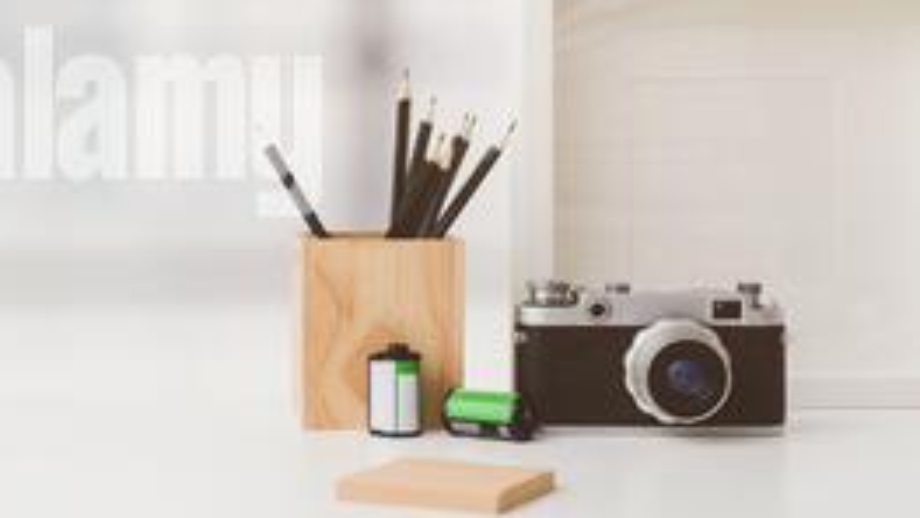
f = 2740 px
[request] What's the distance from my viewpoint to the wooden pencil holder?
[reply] 138 cm.
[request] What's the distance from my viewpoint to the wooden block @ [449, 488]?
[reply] 117 cm.
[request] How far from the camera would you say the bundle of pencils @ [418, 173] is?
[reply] 140 cm.
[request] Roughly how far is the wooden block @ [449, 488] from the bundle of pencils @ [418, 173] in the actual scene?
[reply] 26 cm.
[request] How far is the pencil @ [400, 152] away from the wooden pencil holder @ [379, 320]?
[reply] 9 cm.
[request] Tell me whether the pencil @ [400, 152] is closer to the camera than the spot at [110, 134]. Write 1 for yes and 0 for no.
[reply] 1
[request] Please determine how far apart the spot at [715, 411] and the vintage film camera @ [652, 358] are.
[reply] 4 cm.
